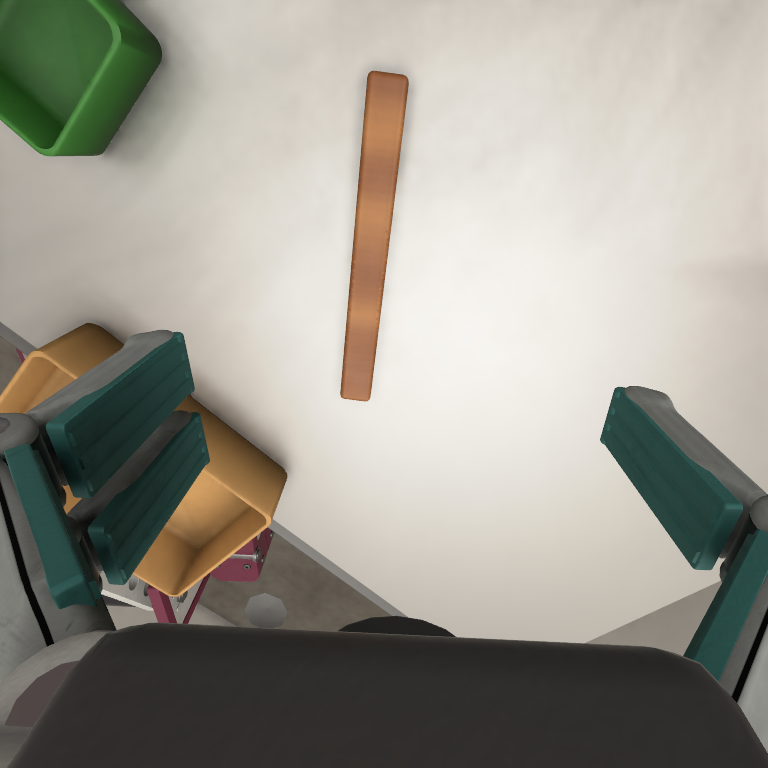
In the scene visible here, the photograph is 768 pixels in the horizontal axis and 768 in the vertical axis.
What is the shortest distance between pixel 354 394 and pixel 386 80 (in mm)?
171

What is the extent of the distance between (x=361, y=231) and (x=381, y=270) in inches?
0.93

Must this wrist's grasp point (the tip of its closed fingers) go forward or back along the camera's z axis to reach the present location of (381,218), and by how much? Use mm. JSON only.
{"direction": "forward", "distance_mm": 107}

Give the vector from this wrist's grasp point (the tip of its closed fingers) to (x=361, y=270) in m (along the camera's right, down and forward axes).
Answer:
(-0.017, -0.071, 0.121)

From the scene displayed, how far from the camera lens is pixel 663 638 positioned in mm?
1185

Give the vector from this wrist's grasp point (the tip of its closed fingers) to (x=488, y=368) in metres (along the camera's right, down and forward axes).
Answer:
(0.063, -0.017, 0.158)

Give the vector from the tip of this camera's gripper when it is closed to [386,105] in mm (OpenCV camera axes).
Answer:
(-3, -141, 83)

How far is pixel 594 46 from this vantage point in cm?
21.1

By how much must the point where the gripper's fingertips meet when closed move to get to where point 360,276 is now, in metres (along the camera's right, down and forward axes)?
(-0.018, -0.068, 0.122)

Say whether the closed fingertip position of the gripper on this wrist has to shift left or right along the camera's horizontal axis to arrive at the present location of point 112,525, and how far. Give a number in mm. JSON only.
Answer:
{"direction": "left", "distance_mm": 64}

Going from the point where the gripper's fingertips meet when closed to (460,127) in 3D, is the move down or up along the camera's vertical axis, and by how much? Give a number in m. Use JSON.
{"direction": "up", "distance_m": 0.138}

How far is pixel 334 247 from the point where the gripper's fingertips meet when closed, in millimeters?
157

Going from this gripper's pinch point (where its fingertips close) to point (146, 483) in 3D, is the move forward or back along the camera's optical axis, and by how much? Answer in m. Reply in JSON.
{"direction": "back", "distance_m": 0.023}

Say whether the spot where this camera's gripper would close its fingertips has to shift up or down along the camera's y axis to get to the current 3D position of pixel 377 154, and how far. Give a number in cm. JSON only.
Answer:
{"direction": "up", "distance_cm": 12.3}

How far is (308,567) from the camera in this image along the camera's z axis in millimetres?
1616

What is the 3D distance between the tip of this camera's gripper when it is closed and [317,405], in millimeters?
184

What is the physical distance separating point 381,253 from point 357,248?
14 mm

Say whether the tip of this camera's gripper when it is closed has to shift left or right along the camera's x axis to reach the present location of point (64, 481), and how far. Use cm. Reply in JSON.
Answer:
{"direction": "left", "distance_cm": 7.1}

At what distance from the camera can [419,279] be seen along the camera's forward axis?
0.266 m

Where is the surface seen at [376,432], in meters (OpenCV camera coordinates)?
(-0.005, 0.034, 0.318)
